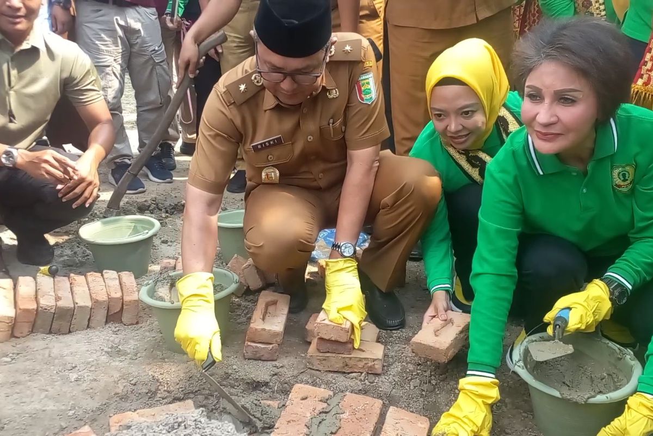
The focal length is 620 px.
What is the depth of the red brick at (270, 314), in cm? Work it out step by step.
Edges: (274, 292), (263, 343)
Real size ≈ 20.9 cm
Apparent size = √((274 - 263)² + (343 - 292)²) = 52 px
Depth = focal length × real size / apparent size = 620 × 20.9 / 52 = 249.2 cm
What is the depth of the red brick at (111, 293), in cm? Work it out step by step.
Edges: (110, 270), (116, 322)
Real size ≈ 22.7 cm
Apparent size = √((116 - 110)² + (322 - 270)²) = 52 px
Depth = focal length × real size / apparent size = 620 × 22.7 / 52 = 270.7 cm
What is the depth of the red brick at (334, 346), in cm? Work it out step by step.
Edges: (316, 344), (352, 347)
Real size ≈ 13.9 cm
Apparent size = √((352 - 316)² + (347 - 344)²) = 36 px
Depth = focal length × real size / apparent size = 620 × 13.9 / 36 = 239.4 cm
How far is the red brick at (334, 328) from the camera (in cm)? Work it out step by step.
Edges: (315, 321), (351, 337)
Real size ≈ 14.4 cm
Apparent size = √((351 - 315)² + (337 - 321)²) = 39 px
Depth = focal length × real size / apparent size = 620 × 14.4 / 39 = 228.9 cm
